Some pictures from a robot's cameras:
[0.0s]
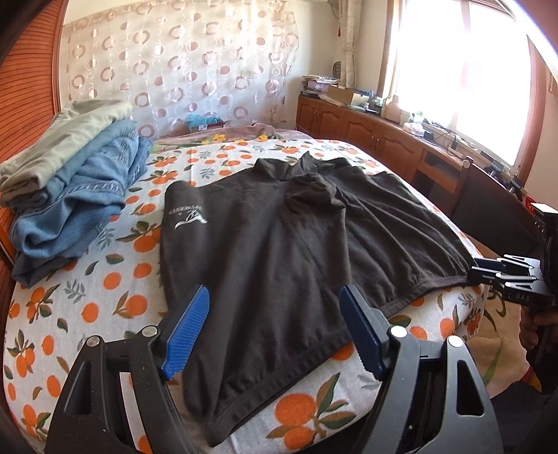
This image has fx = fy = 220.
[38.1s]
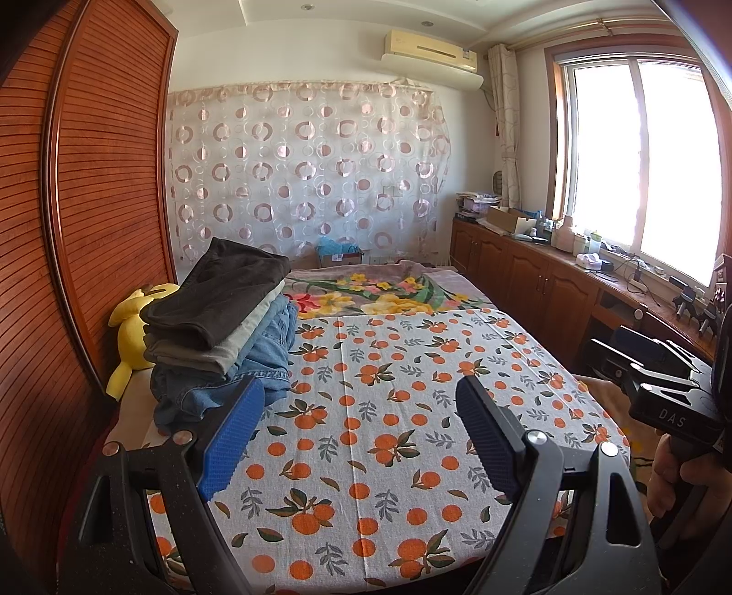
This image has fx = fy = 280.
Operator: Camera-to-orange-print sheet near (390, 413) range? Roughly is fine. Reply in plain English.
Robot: I'd say 35 centimeters.
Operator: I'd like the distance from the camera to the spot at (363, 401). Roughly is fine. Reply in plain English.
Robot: Approximately 37 centimeters.
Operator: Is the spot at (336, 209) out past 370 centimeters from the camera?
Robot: No
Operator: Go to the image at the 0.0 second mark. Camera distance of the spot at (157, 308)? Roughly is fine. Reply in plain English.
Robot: That's 15 centimeters.
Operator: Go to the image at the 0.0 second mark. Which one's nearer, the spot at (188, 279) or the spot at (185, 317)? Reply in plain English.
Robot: The spot at (185, 317) sits closer.
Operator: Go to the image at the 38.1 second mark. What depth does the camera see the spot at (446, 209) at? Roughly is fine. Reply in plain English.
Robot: 228 centimeters from the camera.
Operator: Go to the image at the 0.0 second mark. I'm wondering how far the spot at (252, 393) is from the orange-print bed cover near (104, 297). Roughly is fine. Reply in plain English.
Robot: Looks like 15 centimeters.
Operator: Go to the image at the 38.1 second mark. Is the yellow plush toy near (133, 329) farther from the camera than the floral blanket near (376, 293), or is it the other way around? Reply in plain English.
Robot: The floral blanket is farther.
